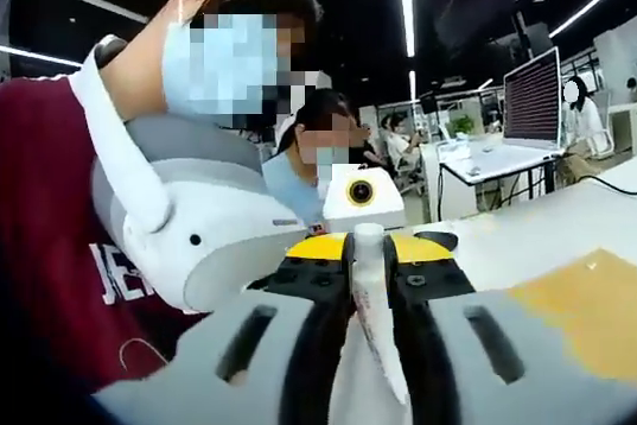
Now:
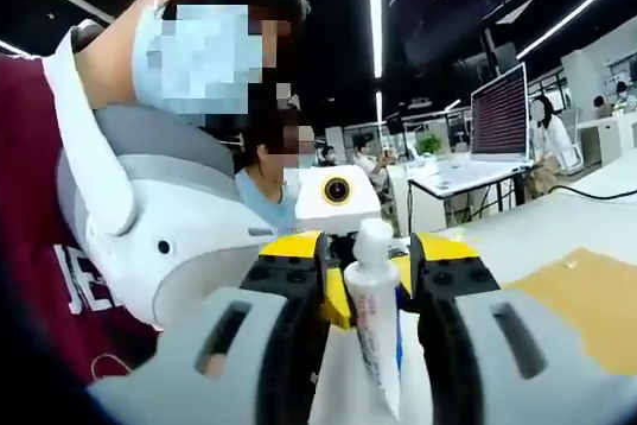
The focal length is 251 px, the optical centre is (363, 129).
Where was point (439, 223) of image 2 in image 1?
[469, 207]
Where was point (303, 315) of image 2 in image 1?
on the gripper
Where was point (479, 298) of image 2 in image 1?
on the gripper
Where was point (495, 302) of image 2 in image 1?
on the gripper
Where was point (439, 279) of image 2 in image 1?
on the gripper
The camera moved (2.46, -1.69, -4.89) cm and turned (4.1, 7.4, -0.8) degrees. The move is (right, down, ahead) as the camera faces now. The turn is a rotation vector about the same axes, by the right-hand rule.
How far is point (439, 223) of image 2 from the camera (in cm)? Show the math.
Match in image 1: (469, 207)
Lens distortion: too large to triangulate
Estimated depth: about 238.9 cm
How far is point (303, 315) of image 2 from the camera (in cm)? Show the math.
Match in image 1: it moves with the camera, so can't triangulate
Estimated depth: about 5.8 cm
